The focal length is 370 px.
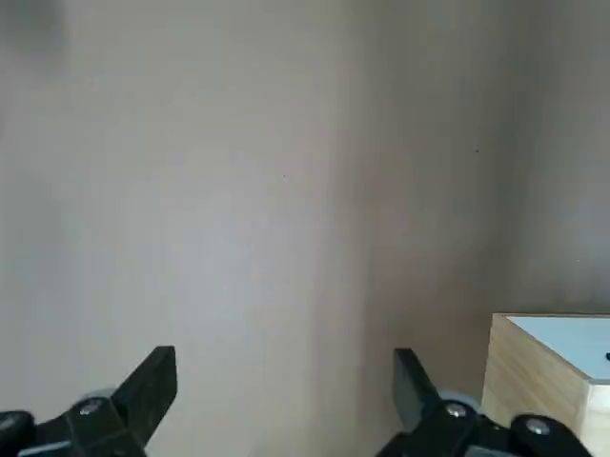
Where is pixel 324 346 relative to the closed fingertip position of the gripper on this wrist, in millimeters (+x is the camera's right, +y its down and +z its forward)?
(38, 135, 455)

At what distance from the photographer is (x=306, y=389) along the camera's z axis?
2.048 feet

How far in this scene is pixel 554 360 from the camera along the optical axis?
1.519 feet

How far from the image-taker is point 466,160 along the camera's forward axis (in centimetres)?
56.4

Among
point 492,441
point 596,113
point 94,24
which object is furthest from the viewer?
point 596,113

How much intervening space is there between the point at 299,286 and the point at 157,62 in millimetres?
395

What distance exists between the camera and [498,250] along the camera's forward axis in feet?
1.933

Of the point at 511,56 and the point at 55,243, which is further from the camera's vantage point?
the point at 55,243

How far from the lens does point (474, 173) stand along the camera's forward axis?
0.568 meters

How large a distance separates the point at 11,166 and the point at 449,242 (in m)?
0.681

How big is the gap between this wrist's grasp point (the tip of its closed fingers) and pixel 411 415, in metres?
0.059

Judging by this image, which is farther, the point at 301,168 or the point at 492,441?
the point at 301,168

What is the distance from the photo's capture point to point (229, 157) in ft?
1.826

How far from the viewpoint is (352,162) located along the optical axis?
0.561 meters

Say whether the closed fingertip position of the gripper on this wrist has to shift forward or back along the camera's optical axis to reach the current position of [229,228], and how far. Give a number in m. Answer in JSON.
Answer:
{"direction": "forward", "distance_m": 0.419}

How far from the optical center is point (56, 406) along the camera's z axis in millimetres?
619

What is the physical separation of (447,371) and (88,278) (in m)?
0.610

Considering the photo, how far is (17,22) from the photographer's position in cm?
51.9

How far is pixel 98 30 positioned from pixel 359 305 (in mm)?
563

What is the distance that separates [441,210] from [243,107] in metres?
0.341

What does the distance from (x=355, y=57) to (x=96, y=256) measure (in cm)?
49.9

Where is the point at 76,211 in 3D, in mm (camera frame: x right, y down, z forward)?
(-354, -34, 566)

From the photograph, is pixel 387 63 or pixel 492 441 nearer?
pixel 492 441

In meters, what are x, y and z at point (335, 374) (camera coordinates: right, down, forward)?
(0.048, 0.237, 0.620)

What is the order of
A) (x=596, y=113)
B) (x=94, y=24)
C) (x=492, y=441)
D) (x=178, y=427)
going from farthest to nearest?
1. (x=178, y=427)
2. (x=596, y=113)
3. (x=94, y=24)
4. (x=492, y=441)

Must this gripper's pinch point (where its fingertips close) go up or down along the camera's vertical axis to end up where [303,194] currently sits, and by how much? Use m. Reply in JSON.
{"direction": "up", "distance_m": 0.111}

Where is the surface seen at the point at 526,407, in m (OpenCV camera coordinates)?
(0.306, 0.243, 0.510)
